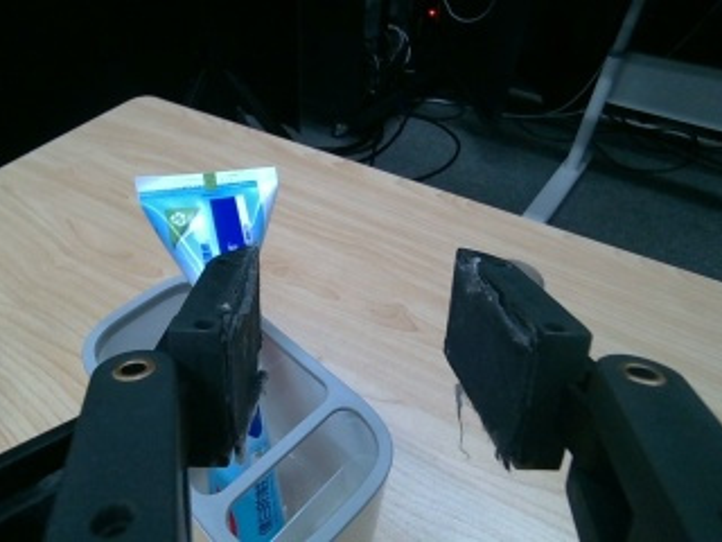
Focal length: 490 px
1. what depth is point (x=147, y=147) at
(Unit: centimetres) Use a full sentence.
The distance from the camera to point (x=147, y=147) is 55 cm.
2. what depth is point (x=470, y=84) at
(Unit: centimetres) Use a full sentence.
The distance from the camera to point (x=470, y=84) is 167 cm.
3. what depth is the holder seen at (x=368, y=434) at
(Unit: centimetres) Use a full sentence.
The distance from the camera to the holder seen at (x=368, y=434) is 20 cm.
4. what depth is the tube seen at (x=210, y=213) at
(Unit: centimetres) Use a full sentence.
The distance from the camera to the tube seen at (x=210, y=213) is 20 cm.
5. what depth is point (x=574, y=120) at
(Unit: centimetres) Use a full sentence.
The distance from the camera to point (x=574, y=120) is 183 cm.
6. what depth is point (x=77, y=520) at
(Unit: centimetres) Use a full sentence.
The distance from the camera to point (x=77, y=520) is 4 cm.
